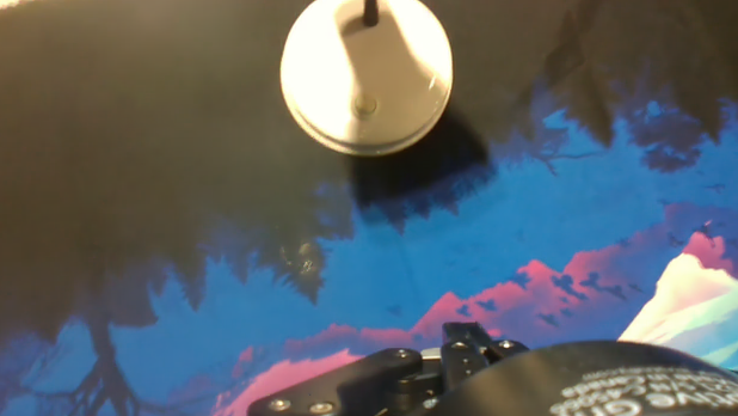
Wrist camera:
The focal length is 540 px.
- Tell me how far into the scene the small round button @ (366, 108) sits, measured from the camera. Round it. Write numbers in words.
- Seventeen inches
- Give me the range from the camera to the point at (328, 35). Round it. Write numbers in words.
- Seventeen inches
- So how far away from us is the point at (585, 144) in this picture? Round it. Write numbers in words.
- Eighteen inches
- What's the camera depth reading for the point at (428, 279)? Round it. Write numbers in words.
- Seventeen inches
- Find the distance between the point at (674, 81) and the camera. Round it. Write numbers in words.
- Nineteen inches
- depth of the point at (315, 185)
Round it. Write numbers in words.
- Seventeen inches
